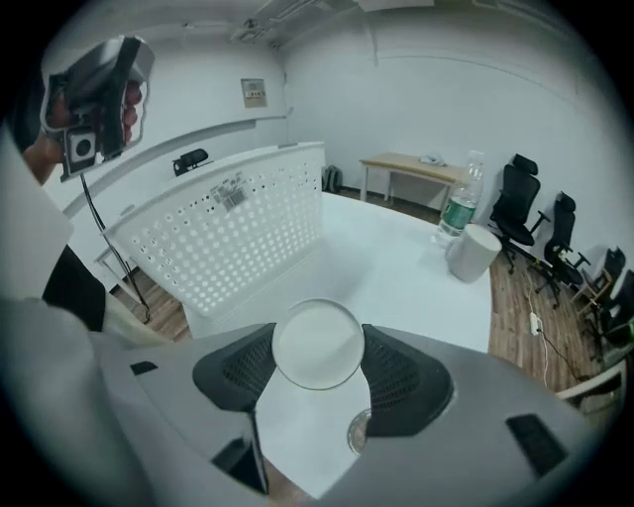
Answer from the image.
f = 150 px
[request] Which of the tag seen at x=231, y=190 and the table seen at x=396, y=261 is at the greater distance from the camera? Answer in a sentence.
[reply] Of the two, the tag seen at x=231, y=190 and the table seen at x=396, y=261, the farther is the table.
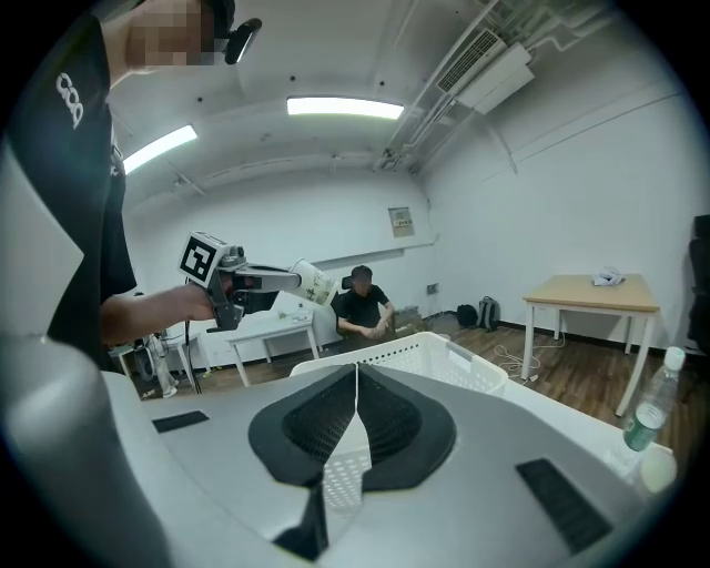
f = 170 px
[request] Which of the held cup seen at x=315, y=282 and point x=394, y=142 is at the greater distance from the camera? Answer in a sentence.
[reply] Of the two, the held cup seen at x=315, y=282 and point x=394, y=142, the farther is point x=394, y=142.
